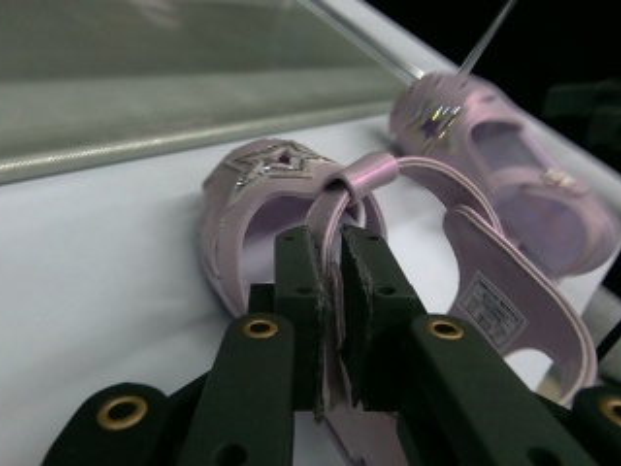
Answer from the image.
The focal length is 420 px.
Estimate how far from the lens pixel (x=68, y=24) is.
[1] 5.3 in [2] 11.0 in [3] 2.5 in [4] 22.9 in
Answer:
2
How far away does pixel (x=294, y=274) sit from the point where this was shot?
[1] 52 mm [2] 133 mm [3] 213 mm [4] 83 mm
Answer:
4
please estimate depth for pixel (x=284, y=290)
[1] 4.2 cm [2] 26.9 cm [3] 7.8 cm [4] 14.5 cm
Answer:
3
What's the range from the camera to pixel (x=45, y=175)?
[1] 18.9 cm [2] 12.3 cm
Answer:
1
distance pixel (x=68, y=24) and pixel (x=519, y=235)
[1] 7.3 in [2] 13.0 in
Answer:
2
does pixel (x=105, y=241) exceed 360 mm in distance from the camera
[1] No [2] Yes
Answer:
1
